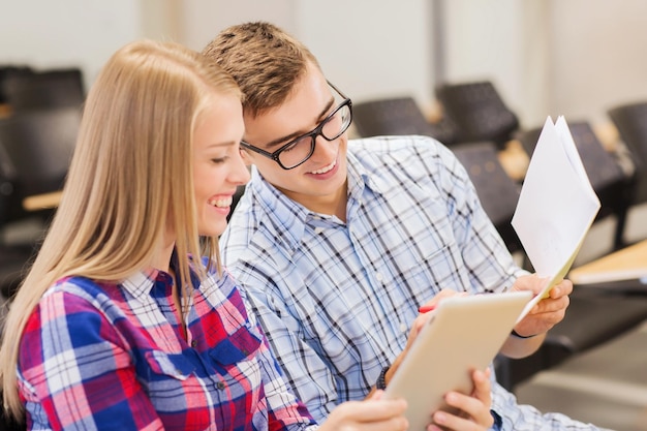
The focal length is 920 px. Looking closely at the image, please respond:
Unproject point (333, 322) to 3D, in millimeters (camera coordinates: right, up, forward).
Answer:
(18, -197, 1691)

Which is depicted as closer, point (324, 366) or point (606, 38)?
point (324, 366)

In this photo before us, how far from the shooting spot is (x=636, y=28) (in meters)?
7.37

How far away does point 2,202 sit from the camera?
13.1 feet

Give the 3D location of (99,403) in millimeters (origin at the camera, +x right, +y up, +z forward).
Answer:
(-278, -233, 1144)

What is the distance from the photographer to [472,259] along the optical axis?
74.3 inches

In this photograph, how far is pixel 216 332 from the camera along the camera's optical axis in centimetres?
134

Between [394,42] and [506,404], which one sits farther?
[394,42]

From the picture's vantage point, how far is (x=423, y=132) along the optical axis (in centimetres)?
478

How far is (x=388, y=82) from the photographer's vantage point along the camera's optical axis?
24.0 feet

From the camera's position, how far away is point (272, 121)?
1630mm

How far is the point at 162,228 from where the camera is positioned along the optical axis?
1215 millimetres

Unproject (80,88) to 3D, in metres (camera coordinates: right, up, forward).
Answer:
(-1.79, 0.93, 6.77)

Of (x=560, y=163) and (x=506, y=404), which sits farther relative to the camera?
(x=506, y=404)

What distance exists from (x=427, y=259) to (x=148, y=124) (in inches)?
30.0

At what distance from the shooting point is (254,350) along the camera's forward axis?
1.40 m

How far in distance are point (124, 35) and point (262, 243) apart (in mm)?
5625

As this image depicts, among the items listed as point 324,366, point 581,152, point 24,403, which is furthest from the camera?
point 581,152

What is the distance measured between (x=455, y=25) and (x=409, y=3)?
1.77ft

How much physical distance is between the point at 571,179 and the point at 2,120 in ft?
10.8

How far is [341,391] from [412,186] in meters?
0.43

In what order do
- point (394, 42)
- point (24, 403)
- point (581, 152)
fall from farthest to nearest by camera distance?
point (394, 42) > point (581, 152) > point (24, 403)

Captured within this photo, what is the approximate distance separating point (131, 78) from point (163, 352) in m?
0.37
